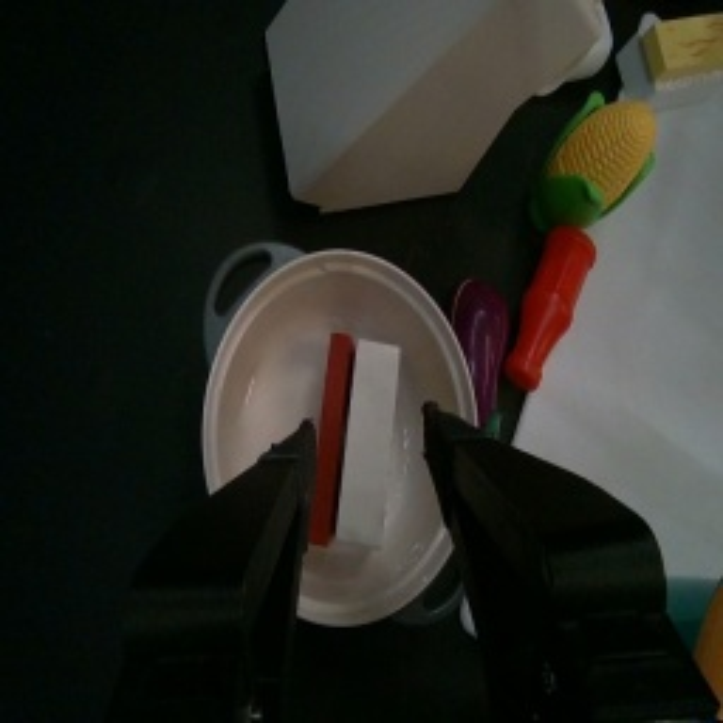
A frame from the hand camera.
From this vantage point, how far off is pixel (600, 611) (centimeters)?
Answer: 7.2
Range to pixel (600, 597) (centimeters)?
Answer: 7.2
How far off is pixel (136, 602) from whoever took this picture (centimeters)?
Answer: 7.0
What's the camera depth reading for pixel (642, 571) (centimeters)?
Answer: 7.2
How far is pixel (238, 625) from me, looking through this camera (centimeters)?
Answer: 6.9
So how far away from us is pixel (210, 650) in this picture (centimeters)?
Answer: 6.9
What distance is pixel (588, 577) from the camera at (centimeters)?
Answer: 7.2
